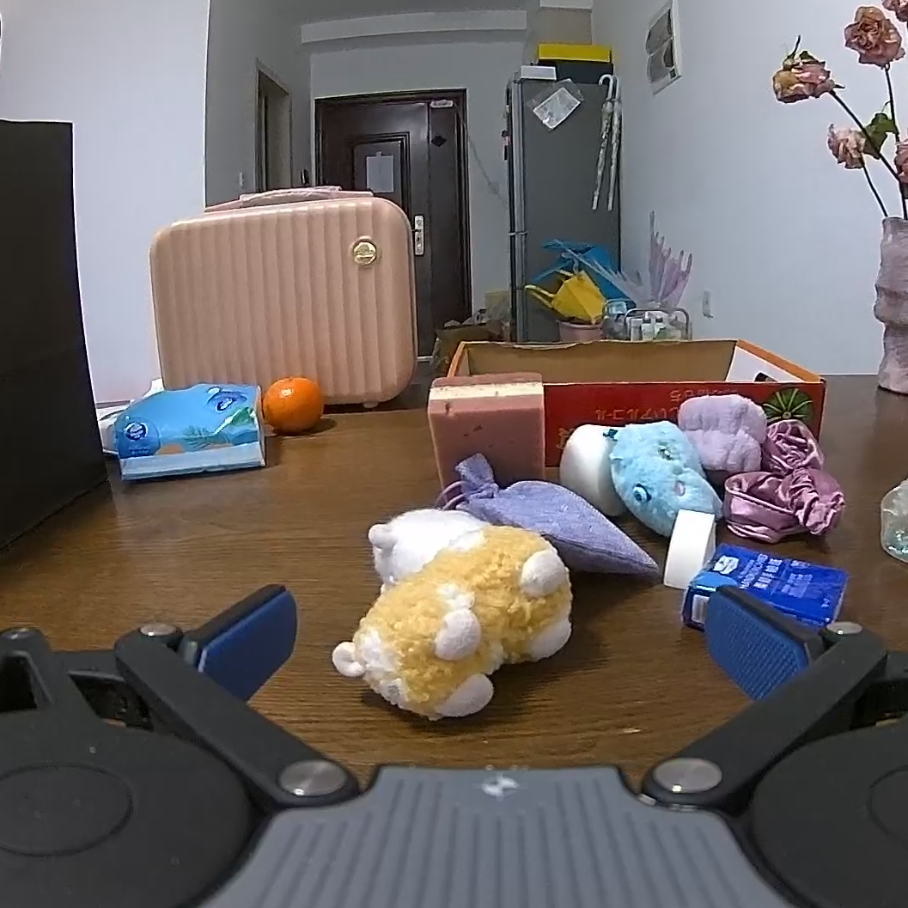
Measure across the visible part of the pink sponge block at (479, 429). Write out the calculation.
Real span ≈ 6.8 cm
Opposite edges: (431, 431), (544, 428)
Span in the image = √((544 - 431)² + (431 - 428)²) = 113 px
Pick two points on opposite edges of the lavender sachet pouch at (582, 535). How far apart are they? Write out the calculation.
Real span ≈ 13.4 cm
Opposite edges: (455, 474), (657, 571)
Span in the image = √((657 - 455)² + (571 - 474)²) = 224 px
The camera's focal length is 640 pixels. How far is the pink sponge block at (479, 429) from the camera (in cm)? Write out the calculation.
Distance from the camera = focal length × real span / span in the image = 640 × 6.8 / 113 = 38.5 cm
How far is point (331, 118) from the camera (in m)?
4.410
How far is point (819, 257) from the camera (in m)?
1.351
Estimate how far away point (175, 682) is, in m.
0.077
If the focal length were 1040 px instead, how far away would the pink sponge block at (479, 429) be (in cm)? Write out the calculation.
Distance from the camera = focal length × real span / span in the image = 1040 × 6.8 / 113 = 62.6 cm
